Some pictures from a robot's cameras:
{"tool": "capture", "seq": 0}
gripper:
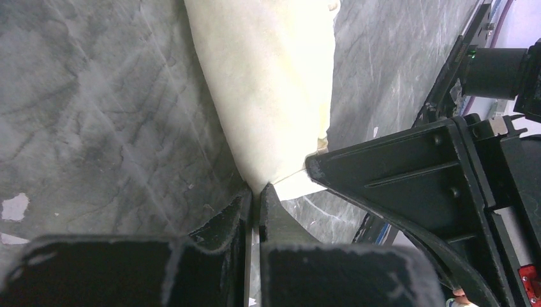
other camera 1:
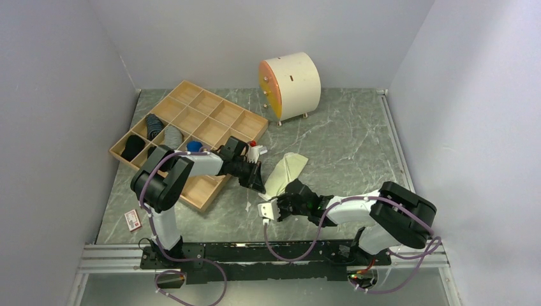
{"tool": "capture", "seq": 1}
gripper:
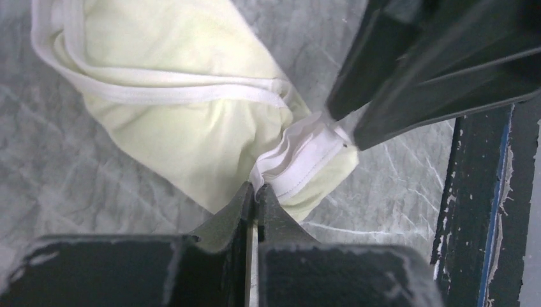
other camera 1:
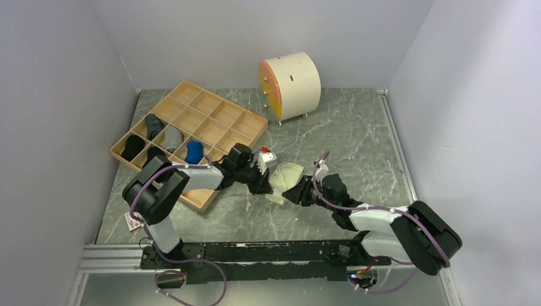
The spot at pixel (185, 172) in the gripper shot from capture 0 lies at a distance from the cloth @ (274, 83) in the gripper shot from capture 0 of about 6 centimetres.
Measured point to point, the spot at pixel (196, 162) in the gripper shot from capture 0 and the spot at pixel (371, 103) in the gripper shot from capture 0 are 17 centimetres apart.
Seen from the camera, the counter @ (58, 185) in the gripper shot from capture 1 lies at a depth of 13 centimetres.
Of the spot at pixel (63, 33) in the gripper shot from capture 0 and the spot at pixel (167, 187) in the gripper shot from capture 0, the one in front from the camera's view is the spot at pixel (63, 33) in the gripper shot from capture 0.
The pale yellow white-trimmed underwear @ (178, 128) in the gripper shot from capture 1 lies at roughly 14 centimetres from the camera.
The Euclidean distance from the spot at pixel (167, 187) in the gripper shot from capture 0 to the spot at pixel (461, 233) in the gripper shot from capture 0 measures 15 centimetres.
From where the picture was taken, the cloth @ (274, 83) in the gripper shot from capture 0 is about 12 centimetres away.
